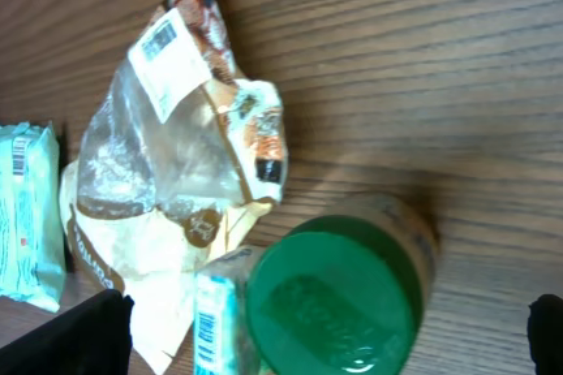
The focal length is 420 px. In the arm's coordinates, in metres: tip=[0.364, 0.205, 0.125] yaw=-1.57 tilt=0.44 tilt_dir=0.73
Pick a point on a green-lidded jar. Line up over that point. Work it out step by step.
Green-lidded jar: pixel (339, 283)
Spot straight below the gripper: (396, 231)
Error right in the picture ≈ -0.016 m
Error up in the picture ≈ -0.014 m
Picture right, in the arm's axes = (cos(yaw), sin(yaw)) = (cos(-1.57), sin(-1.57)) = (0.001, -1.000)
Picture up, in the arm's axes = (-sin(yaw), cos(yaw)) = (1.000, 0.001)
Move = error right · picture right + error up · picture up = -0.016 · (0.001, -1.000) + (-0.014) · (1.000, 0.001) = (-0.014, 0.016) m
New position = tip + move = (0.364, 0.205) + (-0.014, 0.016) = (0.350, 0.221) m
Distance to move = √((-0.014)² + 0.016²) = 0.021 m
Already lined up (within 0.02 m)? 0.021 ≥ 0.02, so no
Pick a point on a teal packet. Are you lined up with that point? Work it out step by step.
Teal packet: pixel (14, 215)
Spot straight below the gripper: (396, 231)
Error right in the picture ≈ -0.273 m
Error up in the picture ≈ -0.026 m (as if seen from straight overhead; perspective puts the point's pixel above the landing spot)
Picture right, in the arm's axes = (cos(yaw), sin(yaw)) = (cos(-1.57), sin(-1.57)) = (0.001, -1.000)
Picture up, in the arm's axes = (-sin(yaw), cos(yaw)) = (1.000, 0.001)
Move = error right · picture right + error up · picture up = -0.273 · (0.001, -1.000) + (-0.026) · (1.000, 0.001) = (-0.026, 0.273) m
New position = tip + move = (0.364, 0.205) + (-0.026, 0.273) = (0.338, 0.478) m
Distance to move = √((-0.026)² + 0.273²) = 0.274 m
Lined up (within 0.02 m)? 0.274 ≥ 0.02, so no
